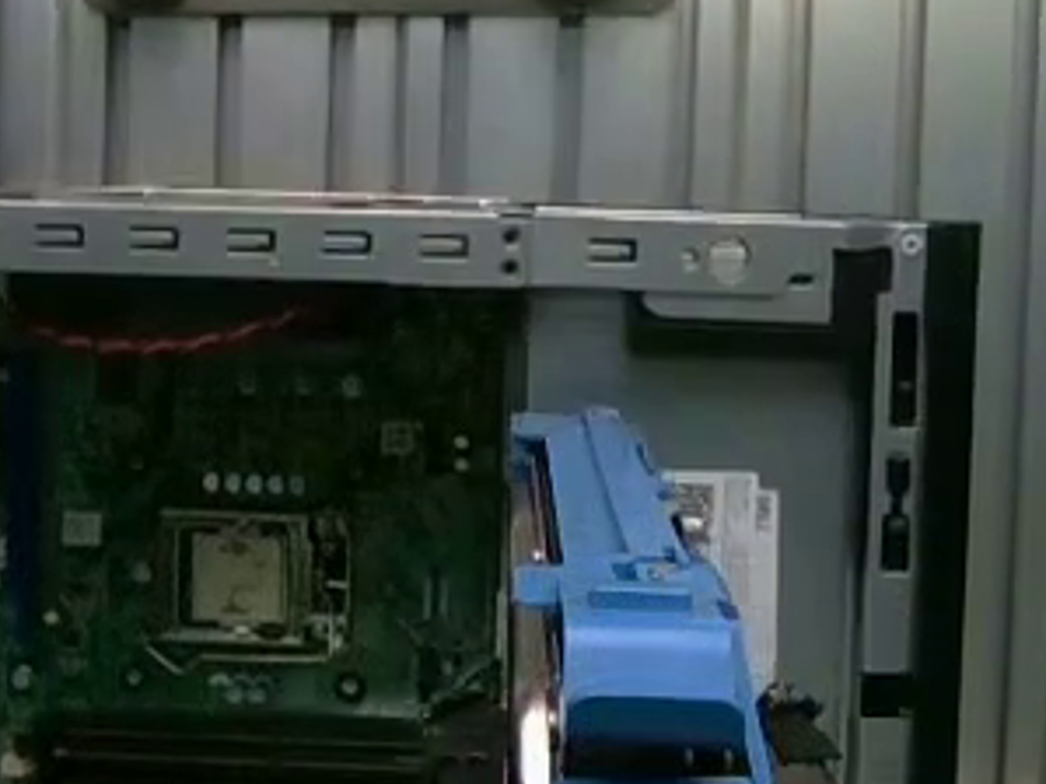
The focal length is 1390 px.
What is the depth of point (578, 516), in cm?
19.0
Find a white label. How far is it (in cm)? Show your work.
Position in the image: (729, 509)
Edges: (720, 474), (775, 659)
Span in pixels = √((775 − 720)² + (659 − 474)²) = 193 px
Actual span ≈ 4.6 cm
Depth = focal length × actual span ÷ span in pixels = 1390 × 4.6 ÷ 193 = 33.1 cm
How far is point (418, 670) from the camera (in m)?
0.47
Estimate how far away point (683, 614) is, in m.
0.15
